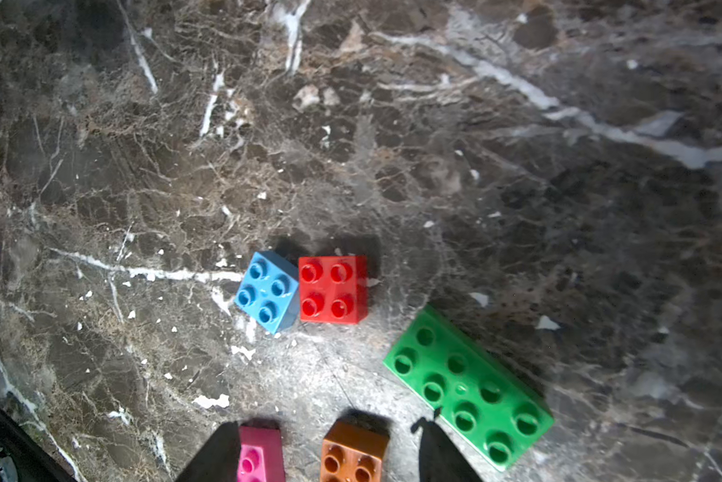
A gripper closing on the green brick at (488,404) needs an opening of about 0.033 metres.
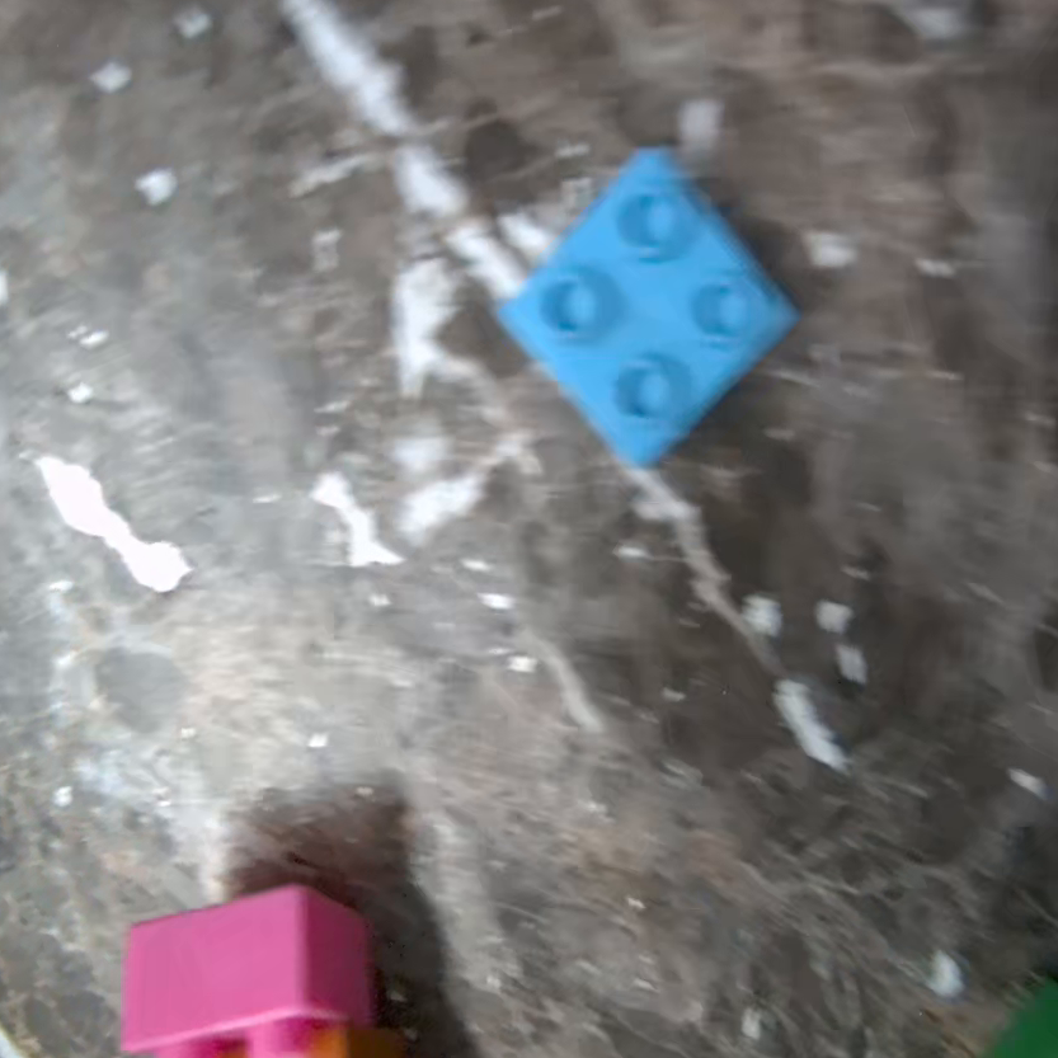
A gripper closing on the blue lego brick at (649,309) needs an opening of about 0.034 metres.
